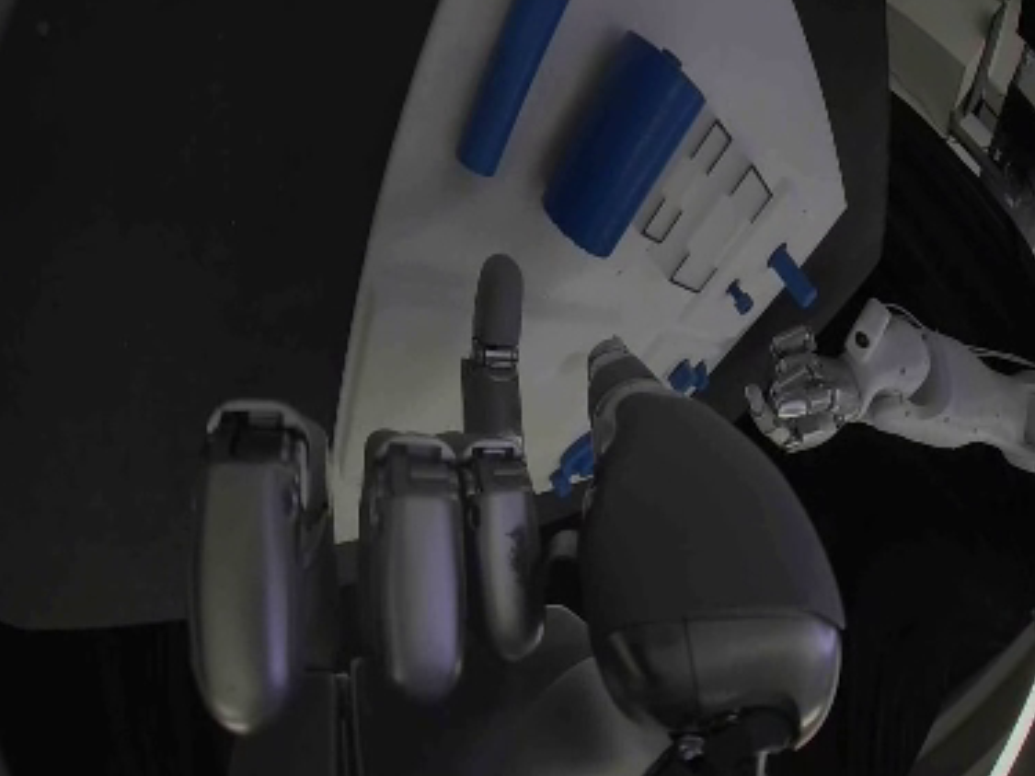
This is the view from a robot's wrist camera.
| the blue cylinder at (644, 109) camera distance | 10 centimeters |
